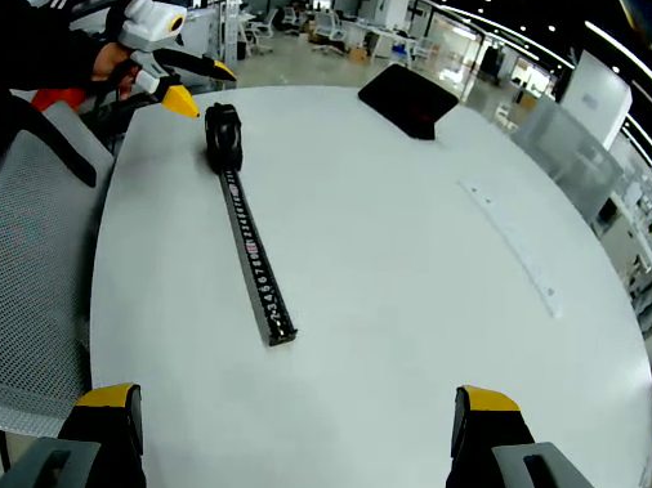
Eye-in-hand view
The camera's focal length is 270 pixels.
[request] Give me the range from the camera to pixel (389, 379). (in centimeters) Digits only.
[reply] 22.1
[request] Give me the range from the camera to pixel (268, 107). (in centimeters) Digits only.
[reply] 49.2
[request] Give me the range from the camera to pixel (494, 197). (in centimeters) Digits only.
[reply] 45.2
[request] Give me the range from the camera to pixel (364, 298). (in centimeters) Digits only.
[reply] 26.9
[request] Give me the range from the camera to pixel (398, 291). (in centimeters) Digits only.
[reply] 28.1
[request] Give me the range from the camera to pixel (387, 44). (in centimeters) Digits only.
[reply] 359.4
